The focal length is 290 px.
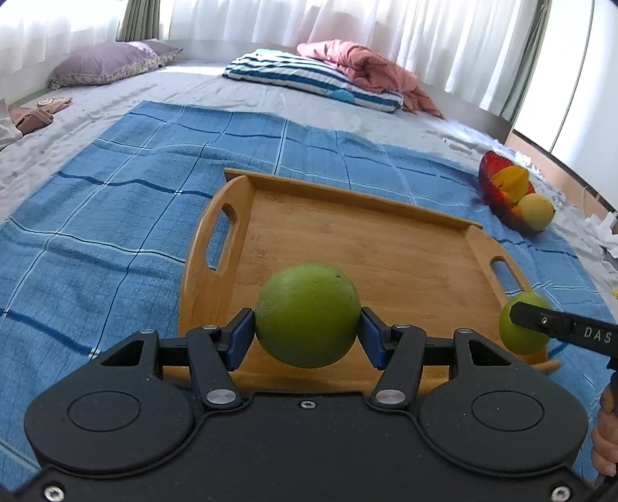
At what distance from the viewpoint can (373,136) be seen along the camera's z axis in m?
0.675

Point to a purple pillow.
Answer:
(104, 64)

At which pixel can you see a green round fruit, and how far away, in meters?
(308,315), 0.125 meters

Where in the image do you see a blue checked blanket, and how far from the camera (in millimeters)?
(115, 216), 253 millimeters

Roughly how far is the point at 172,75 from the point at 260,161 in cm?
87.8

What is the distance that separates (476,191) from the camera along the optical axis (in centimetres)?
54.2

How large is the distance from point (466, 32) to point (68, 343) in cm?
197.8

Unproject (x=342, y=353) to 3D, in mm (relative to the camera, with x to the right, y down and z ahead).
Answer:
(17, 53, 133)

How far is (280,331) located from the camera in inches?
4.97

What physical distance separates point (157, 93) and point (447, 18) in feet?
5.162

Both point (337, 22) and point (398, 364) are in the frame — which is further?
point (337, 22)

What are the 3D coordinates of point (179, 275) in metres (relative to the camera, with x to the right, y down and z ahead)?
(-0.105, 0.027, 0.218)

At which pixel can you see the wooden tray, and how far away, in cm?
[386,247], 30.9 cm

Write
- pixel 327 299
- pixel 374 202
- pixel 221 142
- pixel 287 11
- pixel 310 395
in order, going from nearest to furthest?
pixel 310 395 → pixel 327 299 → pixel 374 202 → pixel 221 142 → pixel 287 11

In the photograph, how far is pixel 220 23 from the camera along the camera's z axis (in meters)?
1.153

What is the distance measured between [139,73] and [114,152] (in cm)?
94.4

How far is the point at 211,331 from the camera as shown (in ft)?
0.322

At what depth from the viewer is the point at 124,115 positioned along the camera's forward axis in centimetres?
41.5

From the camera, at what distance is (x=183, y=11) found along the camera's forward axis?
42.04 inches

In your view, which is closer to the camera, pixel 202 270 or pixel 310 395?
pixel 310 395

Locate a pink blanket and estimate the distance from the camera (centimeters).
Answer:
(367,65), 91.8 centimeters

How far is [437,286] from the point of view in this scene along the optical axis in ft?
0.918

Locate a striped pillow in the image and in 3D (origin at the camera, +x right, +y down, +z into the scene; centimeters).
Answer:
(313, 78), at (1.9, -59.8, 92.8)
